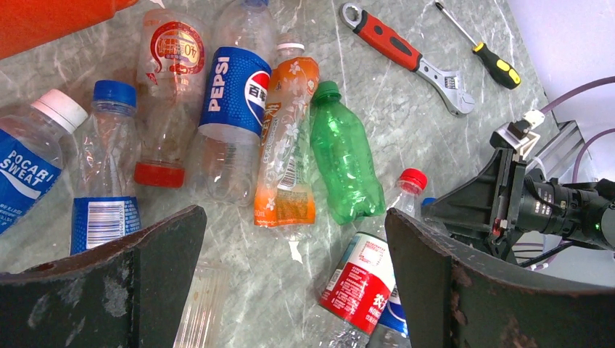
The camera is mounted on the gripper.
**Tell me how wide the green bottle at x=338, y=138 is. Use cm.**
5.8cm.

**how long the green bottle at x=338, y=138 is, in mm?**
157mm.

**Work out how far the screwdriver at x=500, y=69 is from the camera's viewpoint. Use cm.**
51.5cm.

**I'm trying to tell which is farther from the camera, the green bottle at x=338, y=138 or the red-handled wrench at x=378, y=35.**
The red-handled wrench.

